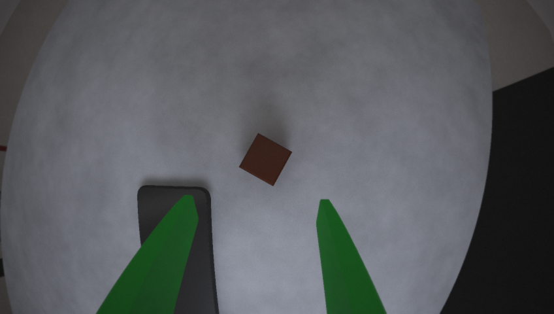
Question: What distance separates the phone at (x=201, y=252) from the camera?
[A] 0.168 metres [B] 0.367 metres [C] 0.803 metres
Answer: A

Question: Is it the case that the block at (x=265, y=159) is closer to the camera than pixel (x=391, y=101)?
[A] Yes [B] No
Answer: A

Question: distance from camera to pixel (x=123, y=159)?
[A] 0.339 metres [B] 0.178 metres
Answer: B

